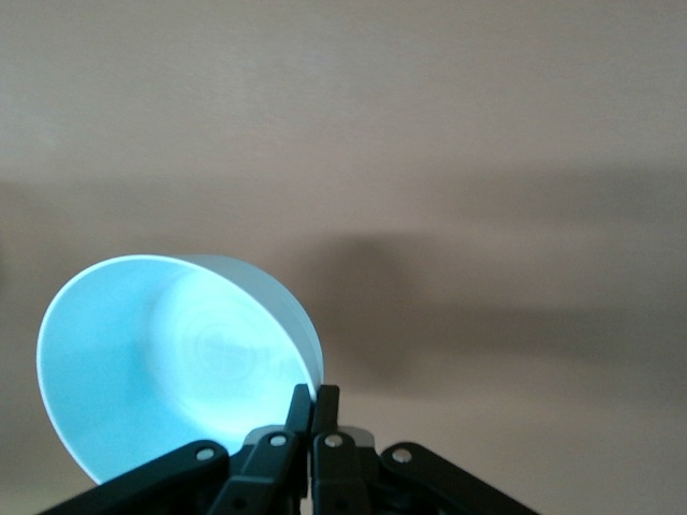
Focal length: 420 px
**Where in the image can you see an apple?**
apple not visible

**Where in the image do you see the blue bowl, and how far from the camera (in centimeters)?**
[162, 364], 19 cm

